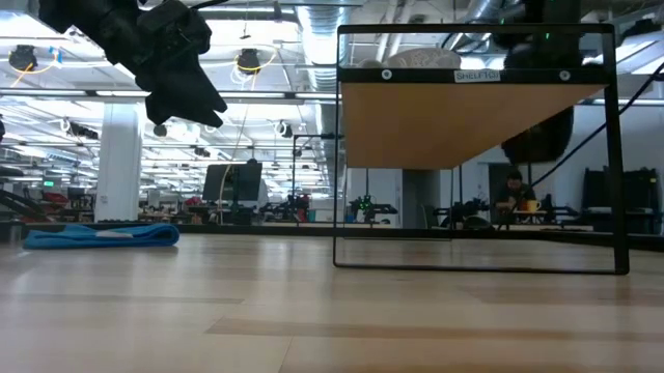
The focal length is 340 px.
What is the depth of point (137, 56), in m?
0.368
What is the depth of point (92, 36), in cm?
37.5
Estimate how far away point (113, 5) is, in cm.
37.0
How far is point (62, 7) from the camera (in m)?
0.366
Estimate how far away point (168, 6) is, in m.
0.324
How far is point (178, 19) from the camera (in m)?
0.325
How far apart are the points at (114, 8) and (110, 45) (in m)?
0.039
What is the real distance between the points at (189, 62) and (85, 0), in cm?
12.1
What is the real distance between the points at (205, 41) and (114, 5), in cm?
10.2
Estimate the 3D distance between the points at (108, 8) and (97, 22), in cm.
1.9
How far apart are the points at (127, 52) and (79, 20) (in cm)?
6.0
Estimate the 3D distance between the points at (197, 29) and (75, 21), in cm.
12.5
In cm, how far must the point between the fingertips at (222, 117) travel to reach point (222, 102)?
2.4
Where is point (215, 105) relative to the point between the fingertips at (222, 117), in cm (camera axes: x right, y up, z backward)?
0.0, 0.9, 2.4
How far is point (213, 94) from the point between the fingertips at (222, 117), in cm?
3.3
